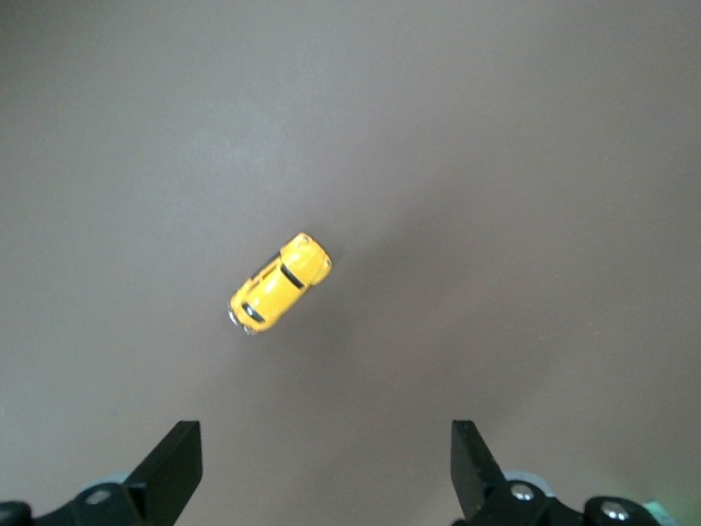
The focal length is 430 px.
- On which side, left or right, of the fingers is the yellow beetle car?
- Left.
- Which direction along the image's vertical axis must the gripper shift to point at the yellow beetle car?
- Up.
- For this image, determine the depth of the yellow beetle car.
- 401 millimetres.
